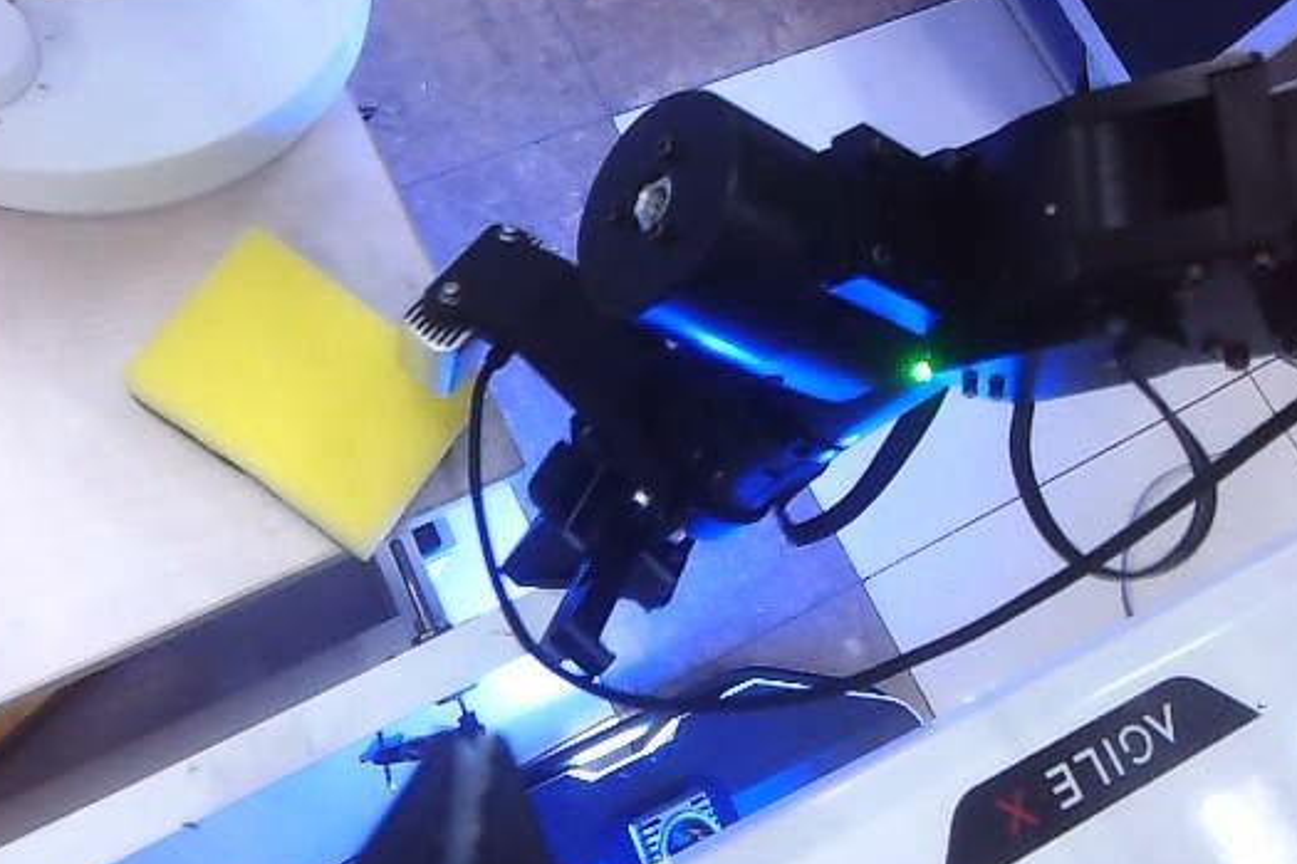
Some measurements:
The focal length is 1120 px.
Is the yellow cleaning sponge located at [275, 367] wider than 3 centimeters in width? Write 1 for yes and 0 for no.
1
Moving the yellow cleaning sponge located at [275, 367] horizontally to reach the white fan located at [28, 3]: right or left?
Left
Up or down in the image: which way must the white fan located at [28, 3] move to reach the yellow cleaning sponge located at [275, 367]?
Down
